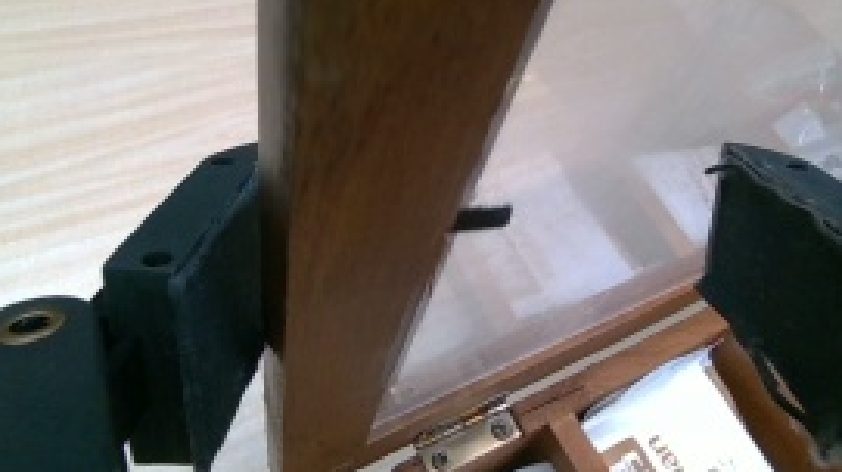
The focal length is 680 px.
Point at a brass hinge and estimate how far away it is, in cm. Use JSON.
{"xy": [464, 439], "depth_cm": 15.3}
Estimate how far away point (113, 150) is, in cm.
25.1
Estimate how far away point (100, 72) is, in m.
0.28
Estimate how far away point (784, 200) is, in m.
0.08
